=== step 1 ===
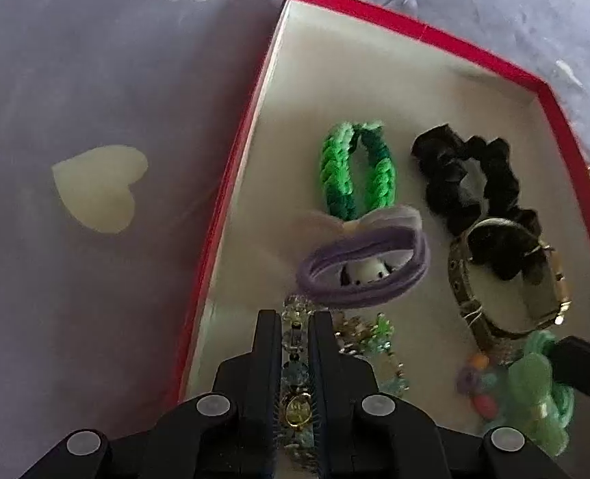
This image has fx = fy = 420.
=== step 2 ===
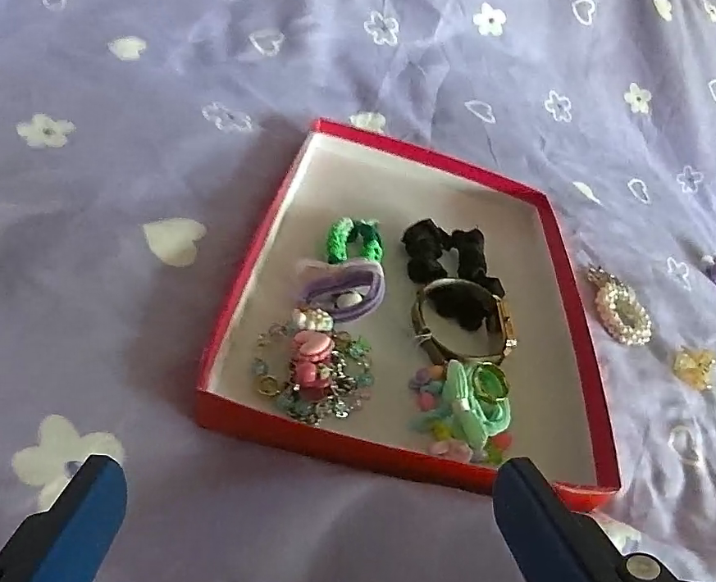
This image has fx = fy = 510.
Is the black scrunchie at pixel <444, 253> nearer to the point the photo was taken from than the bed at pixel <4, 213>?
No
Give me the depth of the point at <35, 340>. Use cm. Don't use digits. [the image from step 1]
Eleven centimetres
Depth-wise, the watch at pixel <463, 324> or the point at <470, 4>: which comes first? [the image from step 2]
The watch at pixel <463, 324>
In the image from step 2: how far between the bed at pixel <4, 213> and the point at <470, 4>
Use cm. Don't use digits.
Fifty-four centimetres
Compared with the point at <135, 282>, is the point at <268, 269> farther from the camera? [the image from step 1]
Yes
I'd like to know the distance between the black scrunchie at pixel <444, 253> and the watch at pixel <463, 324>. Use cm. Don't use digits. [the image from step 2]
Six centimetres
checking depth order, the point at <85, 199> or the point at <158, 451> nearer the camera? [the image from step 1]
The point at <158, 451>
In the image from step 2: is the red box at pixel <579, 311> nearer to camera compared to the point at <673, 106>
Yes
